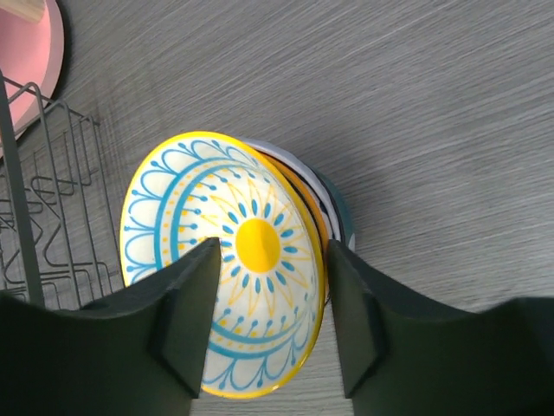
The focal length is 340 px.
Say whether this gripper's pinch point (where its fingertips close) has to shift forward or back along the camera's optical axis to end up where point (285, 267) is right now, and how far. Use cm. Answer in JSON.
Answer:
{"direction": "forward", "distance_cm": 3.5}

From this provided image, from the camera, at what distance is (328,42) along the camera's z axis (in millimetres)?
260

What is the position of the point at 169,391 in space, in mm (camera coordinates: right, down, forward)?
(-28, 47, 86)

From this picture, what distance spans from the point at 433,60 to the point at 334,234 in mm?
148

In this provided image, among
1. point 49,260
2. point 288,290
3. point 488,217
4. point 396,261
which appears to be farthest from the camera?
point 49,260

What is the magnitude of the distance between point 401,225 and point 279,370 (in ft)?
0.44

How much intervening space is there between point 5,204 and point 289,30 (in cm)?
44.8

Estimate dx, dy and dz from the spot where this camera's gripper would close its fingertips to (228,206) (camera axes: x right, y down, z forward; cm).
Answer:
(-2.5, -1.8, 4.4)

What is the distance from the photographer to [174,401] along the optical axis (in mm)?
91

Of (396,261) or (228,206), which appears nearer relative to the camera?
(228,206)

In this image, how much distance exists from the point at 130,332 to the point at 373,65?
0.24 m

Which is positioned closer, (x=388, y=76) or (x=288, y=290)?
(x=288, y=290)

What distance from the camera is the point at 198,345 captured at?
116 mm

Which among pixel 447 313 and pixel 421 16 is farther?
pixel 421 16

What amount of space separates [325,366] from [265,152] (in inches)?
7.07

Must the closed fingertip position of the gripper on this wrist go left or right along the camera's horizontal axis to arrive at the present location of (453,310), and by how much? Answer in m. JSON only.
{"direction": "right", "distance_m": 0.043}

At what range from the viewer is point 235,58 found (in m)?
0.30

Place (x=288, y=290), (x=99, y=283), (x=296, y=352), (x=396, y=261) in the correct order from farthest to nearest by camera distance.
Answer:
(x=99, y=283) > (x=396, y=261) > (x=288, y=290) > (x=296, y=352)

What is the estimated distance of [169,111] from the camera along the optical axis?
33.1cm

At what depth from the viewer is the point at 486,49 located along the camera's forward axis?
0.21 metres

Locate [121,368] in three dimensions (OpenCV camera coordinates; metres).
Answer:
(-0.029, 0.029, 0.062)

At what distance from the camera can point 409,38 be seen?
234 mm

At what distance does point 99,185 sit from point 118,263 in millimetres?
91

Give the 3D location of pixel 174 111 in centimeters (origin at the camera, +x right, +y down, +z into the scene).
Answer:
(-10.1, -9.3, 32.8)

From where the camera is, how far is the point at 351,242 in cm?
21.2

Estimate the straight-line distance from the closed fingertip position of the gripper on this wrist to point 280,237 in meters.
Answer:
0.04

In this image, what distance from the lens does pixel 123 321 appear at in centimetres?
6.1
